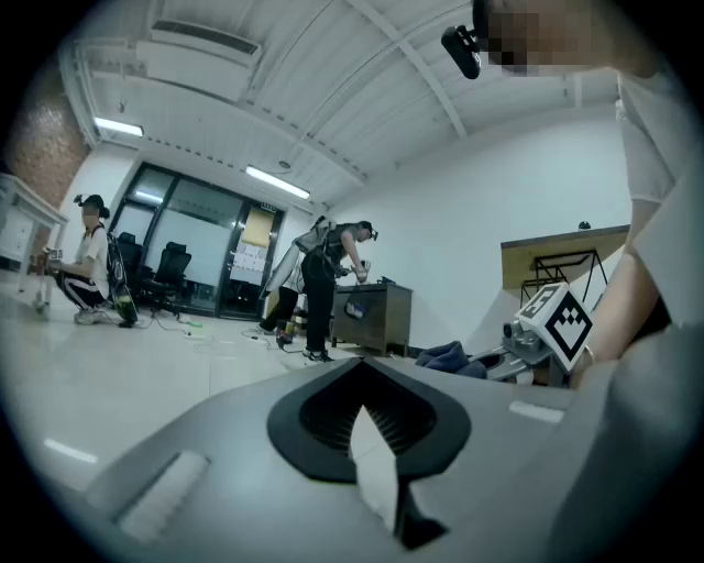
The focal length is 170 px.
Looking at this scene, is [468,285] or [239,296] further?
[239,296]

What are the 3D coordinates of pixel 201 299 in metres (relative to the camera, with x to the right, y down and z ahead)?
(-2.763, 0.377, 2.351)

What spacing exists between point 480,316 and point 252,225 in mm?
3950

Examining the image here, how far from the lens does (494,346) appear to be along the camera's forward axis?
1065mm

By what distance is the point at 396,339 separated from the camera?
151.2 centimetres

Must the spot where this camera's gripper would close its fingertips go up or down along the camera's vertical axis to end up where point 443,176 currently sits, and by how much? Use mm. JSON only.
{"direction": "up", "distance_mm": 1293}

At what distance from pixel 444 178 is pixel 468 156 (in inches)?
16.01

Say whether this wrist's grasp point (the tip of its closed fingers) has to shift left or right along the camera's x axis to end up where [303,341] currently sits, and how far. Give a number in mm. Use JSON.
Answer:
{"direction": "left", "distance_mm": 678}

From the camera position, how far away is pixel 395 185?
2238 millimetres

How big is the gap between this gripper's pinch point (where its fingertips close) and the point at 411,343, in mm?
1738

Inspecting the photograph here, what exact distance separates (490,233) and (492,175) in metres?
0.683

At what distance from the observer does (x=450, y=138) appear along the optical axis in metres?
1.661

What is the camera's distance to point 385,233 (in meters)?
2.203

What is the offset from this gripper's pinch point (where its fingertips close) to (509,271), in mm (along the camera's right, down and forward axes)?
(827, -95, 597)

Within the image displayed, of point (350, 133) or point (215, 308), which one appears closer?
point (350, 133)

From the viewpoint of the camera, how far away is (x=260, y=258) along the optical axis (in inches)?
122.94

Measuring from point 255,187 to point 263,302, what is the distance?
2372 mm

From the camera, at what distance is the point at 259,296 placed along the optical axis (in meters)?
3.060

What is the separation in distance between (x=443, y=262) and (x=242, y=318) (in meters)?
3.412

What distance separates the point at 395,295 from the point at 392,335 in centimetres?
38.3

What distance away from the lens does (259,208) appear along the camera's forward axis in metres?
3.125

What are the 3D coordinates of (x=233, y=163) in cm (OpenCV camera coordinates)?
(-227.4, -216.6, 231.7)

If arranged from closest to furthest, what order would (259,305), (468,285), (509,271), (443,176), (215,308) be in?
(509,271)
(468,285)
(443,176)
(215,308)
(259,305)

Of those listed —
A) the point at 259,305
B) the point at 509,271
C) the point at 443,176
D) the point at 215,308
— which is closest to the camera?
the point at 509,271

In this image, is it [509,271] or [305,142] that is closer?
[509,271]

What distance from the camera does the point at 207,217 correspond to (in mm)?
2458

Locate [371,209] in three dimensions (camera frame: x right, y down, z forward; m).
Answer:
(0.251, -1.104, 2.518)
